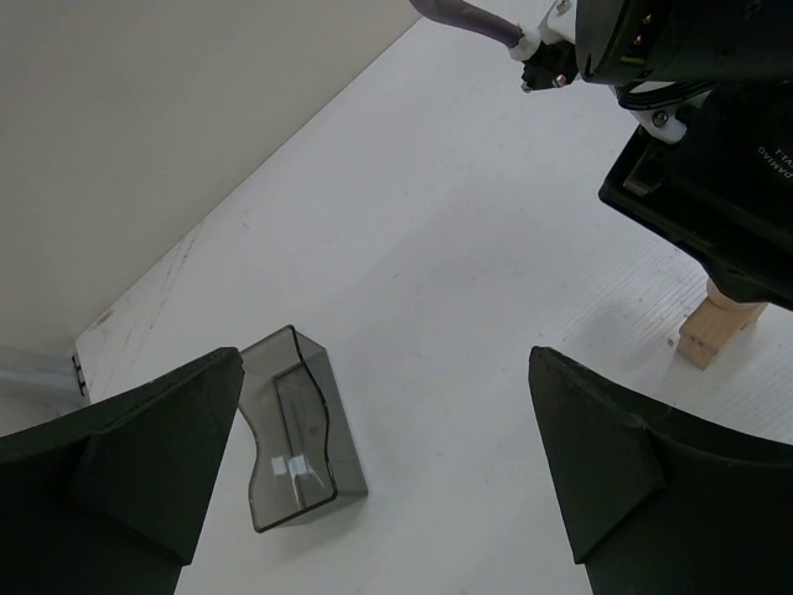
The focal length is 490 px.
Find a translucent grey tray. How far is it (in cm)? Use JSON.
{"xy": [306, 476], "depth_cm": 45.3}
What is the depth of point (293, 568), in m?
0.43
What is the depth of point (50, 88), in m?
0.44
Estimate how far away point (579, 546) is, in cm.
10.9
